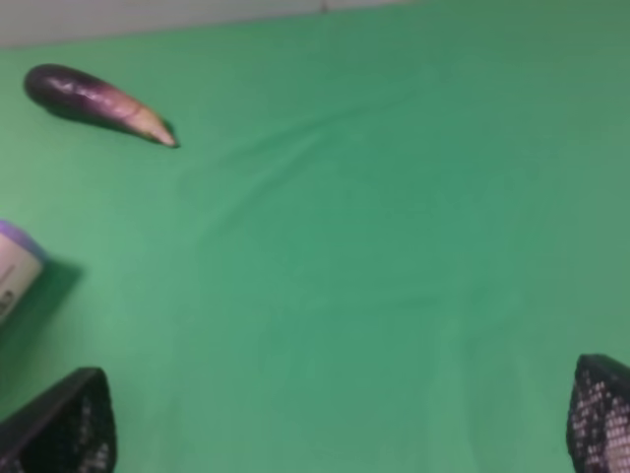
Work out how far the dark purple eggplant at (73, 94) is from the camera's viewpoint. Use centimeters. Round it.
It's about 55 centimeters away.
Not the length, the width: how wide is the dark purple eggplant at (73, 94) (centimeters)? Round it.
Approximately 4 centimeters.
